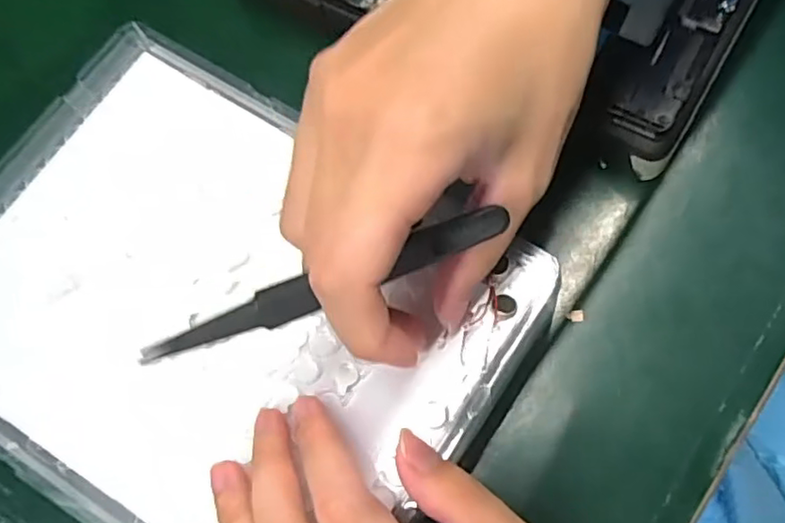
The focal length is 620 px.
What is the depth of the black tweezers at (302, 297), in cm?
18.6
